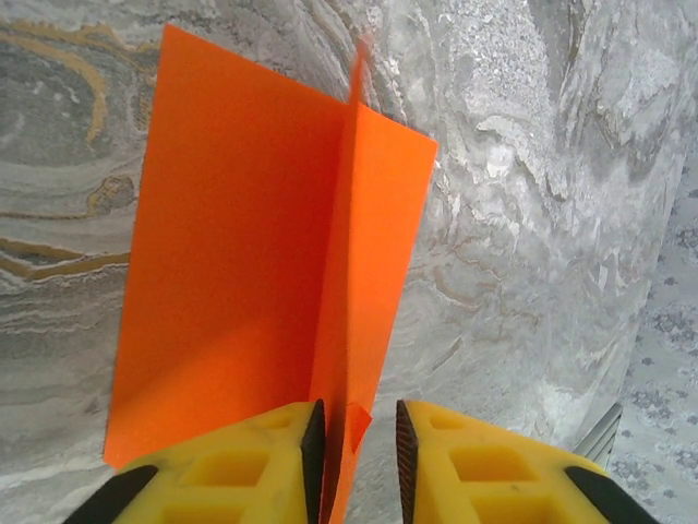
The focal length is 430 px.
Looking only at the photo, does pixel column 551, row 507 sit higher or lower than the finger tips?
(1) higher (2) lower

(2)

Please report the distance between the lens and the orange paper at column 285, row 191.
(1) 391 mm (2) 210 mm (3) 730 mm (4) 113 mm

(4)

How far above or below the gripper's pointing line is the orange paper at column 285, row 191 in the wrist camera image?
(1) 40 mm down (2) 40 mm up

(2)

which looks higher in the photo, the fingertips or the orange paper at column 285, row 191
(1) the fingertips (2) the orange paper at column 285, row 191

(2)

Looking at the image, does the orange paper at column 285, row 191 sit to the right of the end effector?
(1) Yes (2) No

(2)

